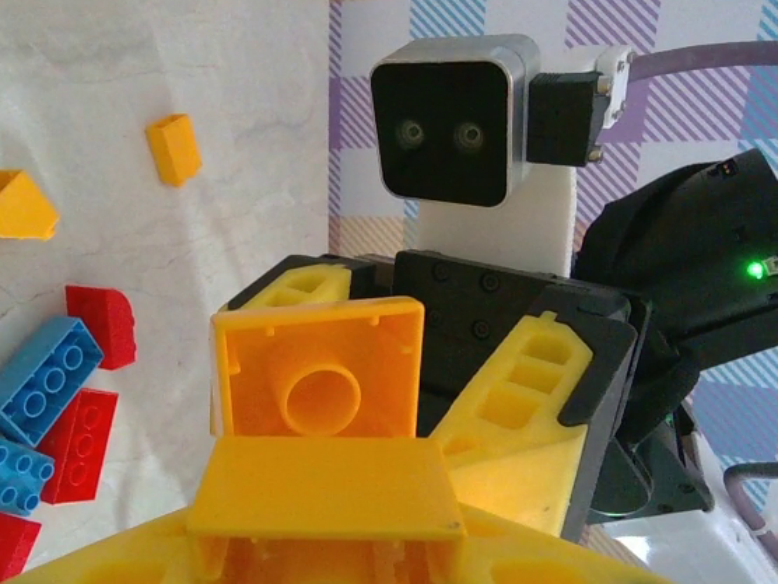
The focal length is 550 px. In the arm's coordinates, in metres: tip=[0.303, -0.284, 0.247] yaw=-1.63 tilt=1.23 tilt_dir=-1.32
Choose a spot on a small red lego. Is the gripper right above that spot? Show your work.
Small red lego: pixel (4, 541)
Where the gripper would land: left of the image
Offset right in the image ≈ 0.093 m
Offset up in the image ≈ -0.096 m
Image right, in the arm's axes = (cos(yaw), sin(yaw)) = (cos(-1.63), sin(-1.63)) = (-0.059, -0.998)
Image up, in the arm's axes = (-sin(yaw), cos(yaw)) = (0.998, -0.059)
Move = offset right * image right + offset up * image up = 0.093 * (-0.059, -0.998) + (-0.096) * (0.998, -0.059) = (-0.101, -0.087) m
Target = tip + move = (0.303, -0.284) + (-0.101, -0.087) = (0.202, -0.371) m
Length of the move = sqrt((-0.101)^2 + (-0.087)^2) = 0.133 m
Lined up (within 0.02 m)? 0.133 >= 0.02, so no
